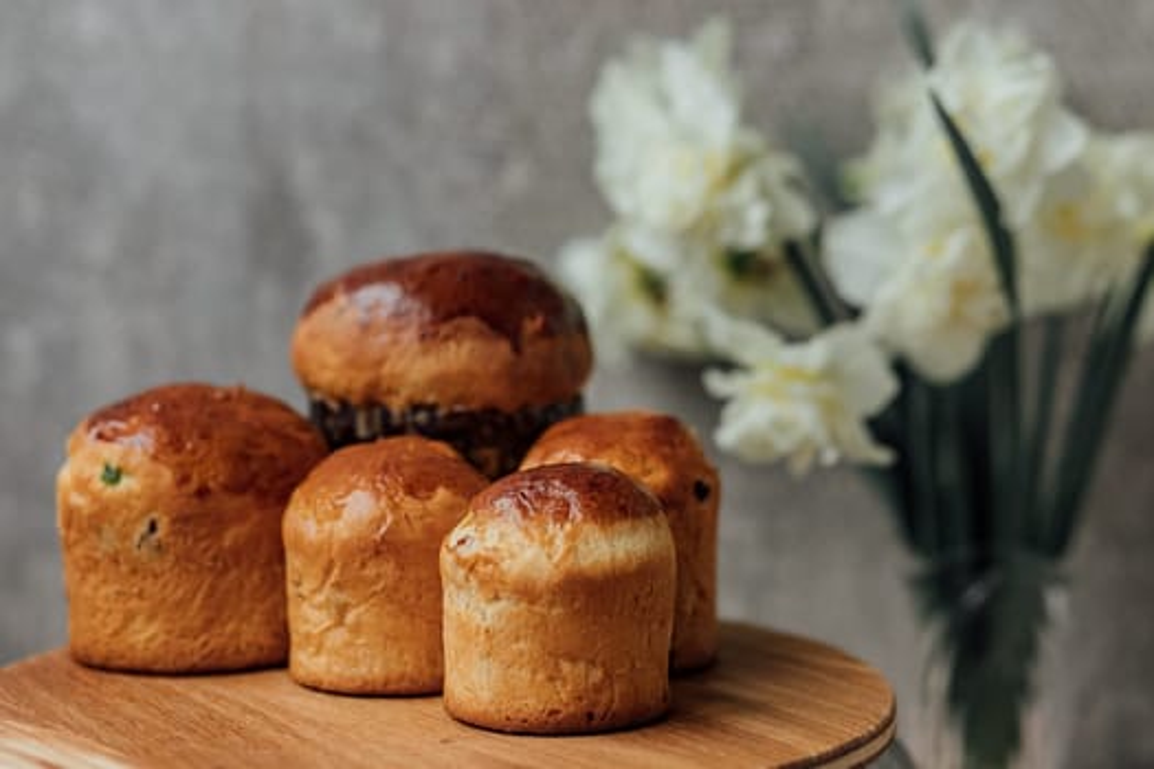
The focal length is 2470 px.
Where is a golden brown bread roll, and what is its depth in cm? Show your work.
Pixel: (442, 354)
Edge pixels: (293, 348), (590, 359)
Size in pixels = √((590 − 293)² + (359 − 348)²) = 297 px
True size ≈ 10.5 cm
Depth = focal length × true size ÷ size in pixels = 2470 × 10.5 ÷ 297 = 87.3 cm
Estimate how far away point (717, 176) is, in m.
1.06
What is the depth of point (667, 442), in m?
0.86
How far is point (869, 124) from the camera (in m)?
1.17
